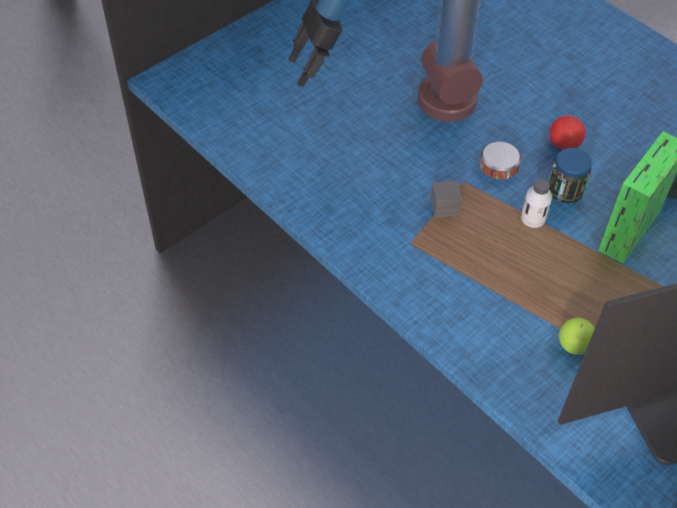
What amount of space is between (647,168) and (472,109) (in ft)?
1.570

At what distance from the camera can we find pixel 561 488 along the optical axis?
2.371m

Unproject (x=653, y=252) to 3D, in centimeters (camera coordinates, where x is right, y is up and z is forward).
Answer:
(63.3, 0.3, 198.9)

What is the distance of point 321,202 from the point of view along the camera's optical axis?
6.744 ft

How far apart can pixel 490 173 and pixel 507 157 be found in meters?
0.048

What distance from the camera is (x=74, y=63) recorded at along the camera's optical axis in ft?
10.656

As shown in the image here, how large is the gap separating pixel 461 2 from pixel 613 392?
2.755ft

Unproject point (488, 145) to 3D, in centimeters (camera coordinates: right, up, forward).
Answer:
(32.1, 23.2, 211.4)

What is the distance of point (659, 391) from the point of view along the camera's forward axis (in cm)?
165.0

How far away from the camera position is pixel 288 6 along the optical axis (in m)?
2.436

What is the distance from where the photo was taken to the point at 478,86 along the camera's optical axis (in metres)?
2.152

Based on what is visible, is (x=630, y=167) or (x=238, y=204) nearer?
(x=630, y=167)

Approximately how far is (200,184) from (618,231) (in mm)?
1222

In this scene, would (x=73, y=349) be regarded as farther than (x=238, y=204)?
No

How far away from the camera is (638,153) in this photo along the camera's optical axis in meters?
2.153

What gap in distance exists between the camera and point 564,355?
1.840 meters

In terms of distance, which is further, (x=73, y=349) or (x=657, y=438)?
(x=73, y=349)

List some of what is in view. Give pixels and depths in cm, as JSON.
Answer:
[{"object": "box", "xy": [641, 198], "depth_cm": 182.4}, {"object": "bottle", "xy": [536, 204], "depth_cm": 196.5}]
